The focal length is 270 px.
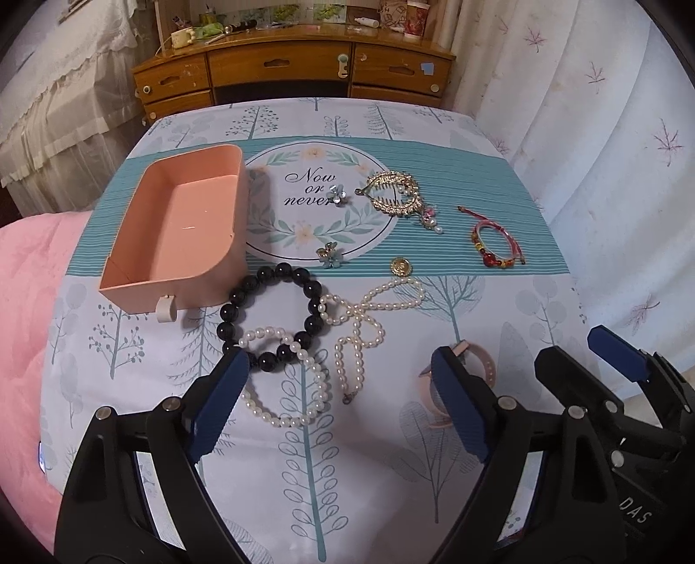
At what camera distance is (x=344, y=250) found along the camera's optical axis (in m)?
0.248

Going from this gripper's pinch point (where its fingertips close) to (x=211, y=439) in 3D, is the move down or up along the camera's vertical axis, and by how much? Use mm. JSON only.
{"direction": "down", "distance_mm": 21}

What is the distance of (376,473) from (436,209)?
27.0 cm

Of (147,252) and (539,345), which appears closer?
(539,345)

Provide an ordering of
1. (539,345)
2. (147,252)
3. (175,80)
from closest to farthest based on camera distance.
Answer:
(539,345) < (147,252) < (175,80)

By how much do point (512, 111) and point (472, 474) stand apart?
0.691m

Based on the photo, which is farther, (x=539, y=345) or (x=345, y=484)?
(x=539, y=345)

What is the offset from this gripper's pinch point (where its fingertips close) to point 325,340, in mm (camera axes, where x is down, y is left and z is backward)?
(18, 12, -73)

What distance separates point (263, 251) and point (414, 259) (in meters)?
0.143

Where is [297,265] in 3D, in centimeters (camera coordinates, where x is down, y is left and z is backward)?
(-0.7, 3.9, -23.7)

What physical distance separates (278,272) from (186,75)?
3.159 feet

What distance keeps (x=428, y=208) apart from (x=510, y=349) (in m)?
0.174

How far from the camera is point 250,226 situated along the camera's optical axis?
25.6 cm

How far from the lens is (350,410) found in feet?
0.580

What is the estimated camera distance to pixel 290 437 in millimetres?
163

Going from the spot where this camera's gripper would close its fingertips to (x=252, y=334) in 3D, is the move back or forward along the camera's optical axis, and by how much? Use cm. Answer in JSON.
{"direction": "forward", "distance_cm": 5.1}

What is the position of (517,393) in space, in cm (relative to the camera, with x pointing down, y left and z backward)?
(10.9, -15.9, -18.3)

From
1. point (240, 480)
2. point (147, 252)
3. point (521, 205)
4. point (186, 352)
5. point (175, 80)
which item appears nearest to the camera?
point (240, 480)

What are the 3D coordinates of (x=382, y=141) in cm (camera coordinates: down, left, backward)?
(-19.1, -6.0, -35.2)

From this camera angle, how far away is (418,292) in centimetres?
22.9

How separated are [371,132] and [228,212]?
9.66 inches

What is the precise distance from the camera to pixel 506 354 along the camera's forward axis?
202 millimetres

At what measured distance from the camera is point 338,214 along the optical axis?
0.889 ft

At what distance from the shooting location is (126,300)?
0.175 metres

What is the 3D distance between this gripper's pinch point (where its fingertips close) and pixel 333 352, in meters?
0.074

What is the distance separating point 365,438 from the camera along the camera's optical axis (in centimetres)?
16.6

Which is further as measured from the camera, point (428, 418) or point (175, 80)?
point (175, 80)
